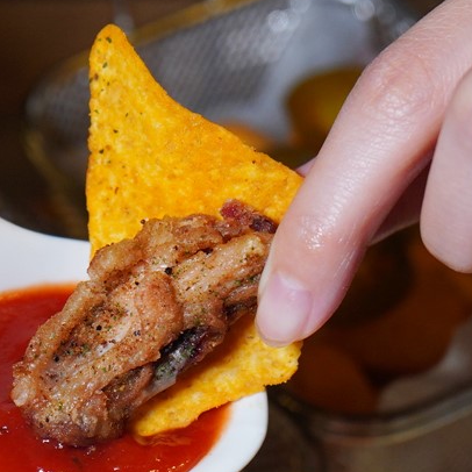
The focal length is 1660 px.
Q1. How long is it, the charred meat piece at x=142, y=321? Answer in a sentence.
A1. I'd guess 4.9 cm.

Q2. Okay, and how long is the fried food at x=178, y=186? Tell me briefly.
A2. 6.6 cm end to end.

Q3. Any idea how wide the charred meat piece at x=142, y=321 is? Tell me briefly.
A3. About 2.2 cm.

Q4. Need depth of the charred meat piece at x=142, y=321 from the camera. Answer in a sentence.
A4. I'd say 26.1 cm.

